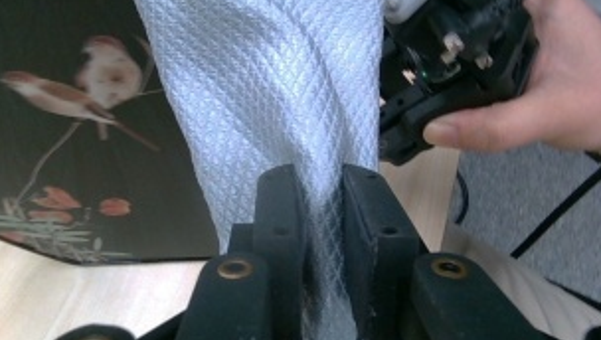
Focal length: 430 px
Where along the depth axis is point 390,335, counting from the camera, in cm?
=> ~7.6 cm
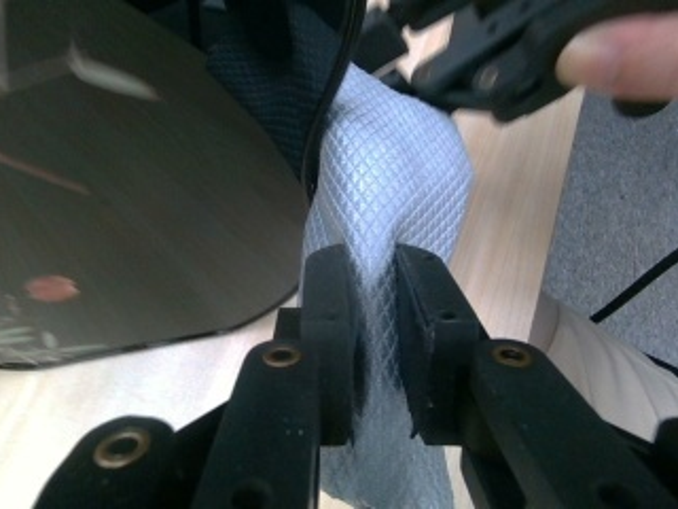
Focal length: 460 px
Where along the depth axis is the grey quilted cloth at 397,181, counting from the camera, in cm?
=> ~10.1 cm
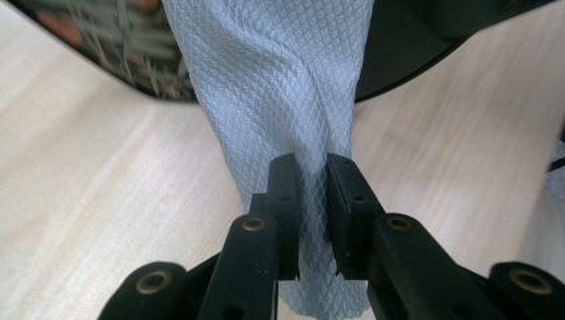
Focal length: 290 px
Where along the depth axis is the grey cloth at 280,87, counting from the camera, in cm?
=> ~9.0 cm
